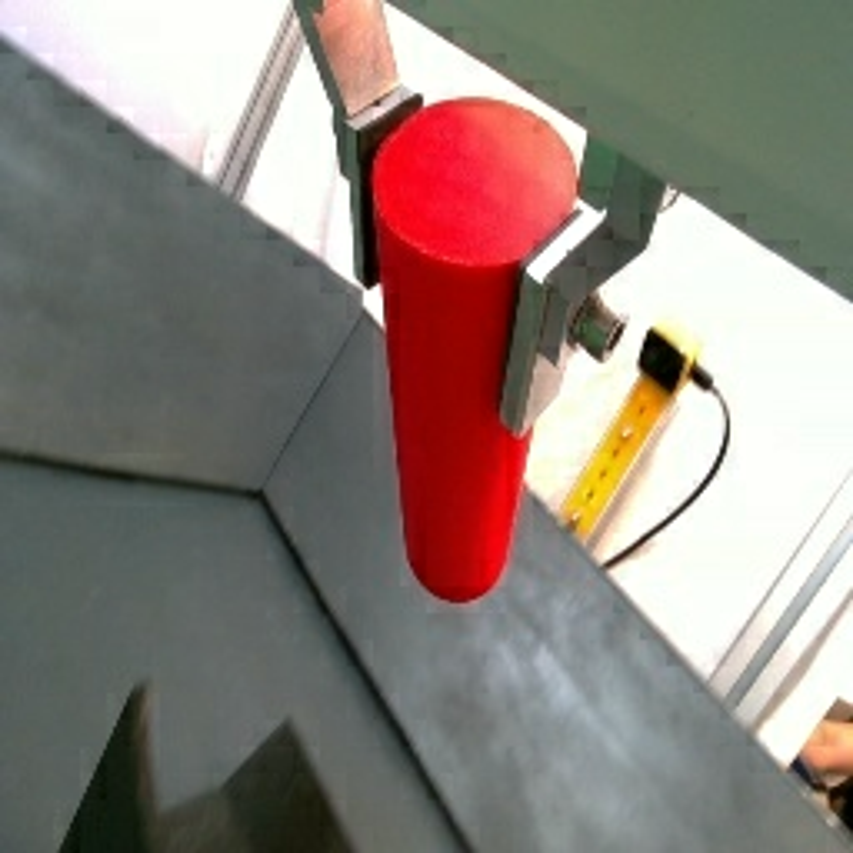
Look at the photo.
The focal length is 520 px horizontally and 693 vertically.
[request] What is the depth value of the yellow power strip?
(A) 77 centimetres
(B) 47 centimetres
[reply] B
